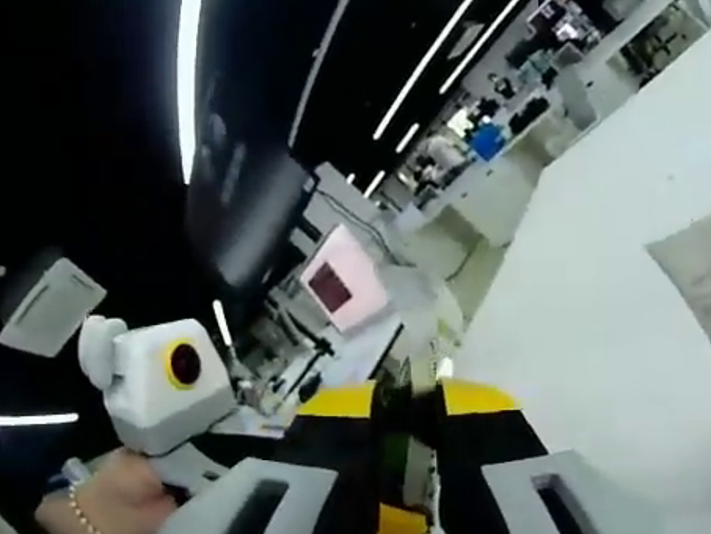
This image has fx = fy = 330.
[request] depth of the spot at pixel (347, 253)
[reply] 0.79 meters
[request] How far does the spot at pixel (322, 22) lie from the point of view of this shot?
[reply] 2.44 meters
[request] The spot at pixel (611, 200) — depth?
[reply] 0.48 meters
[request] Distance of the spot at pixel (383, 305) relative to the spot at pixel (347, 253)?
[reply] 0.15 meters
